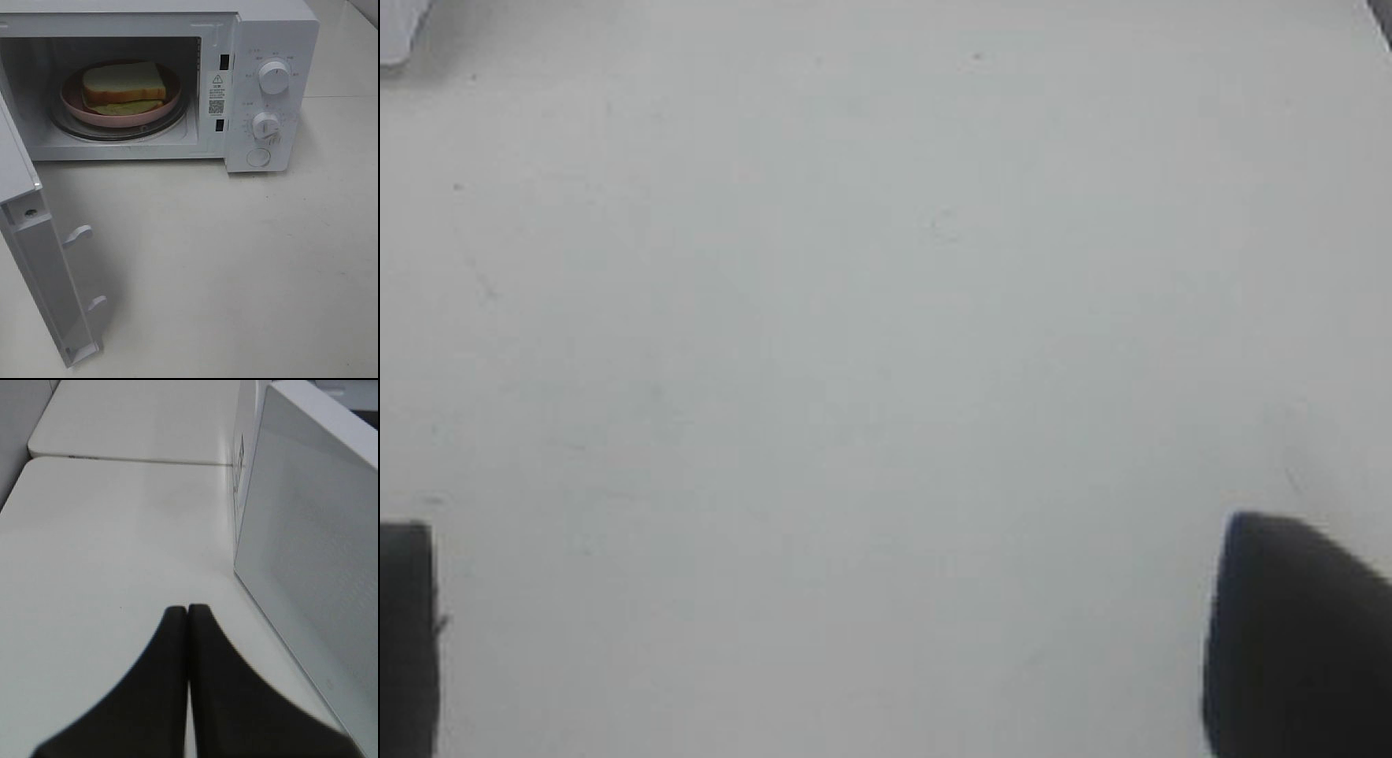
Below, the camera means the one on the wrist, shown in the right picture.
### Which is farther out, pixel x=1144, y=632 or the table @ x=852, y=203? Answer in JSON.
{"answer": "table @ x=852, y=203"}

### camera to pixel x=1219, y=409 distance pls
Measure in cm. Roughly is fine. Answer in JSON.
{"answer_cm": 46}

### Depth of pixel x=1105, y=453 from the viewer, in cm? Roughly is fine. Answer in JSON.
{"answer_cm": 44}

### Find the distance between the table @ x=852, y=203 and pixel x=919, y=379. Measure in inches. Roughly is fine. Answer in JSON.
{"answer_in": 3}

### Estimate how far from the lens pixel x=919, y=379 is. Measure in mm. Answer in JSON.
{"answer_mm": 452}

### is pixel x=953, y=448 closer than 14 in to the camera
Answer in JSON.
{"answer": false}

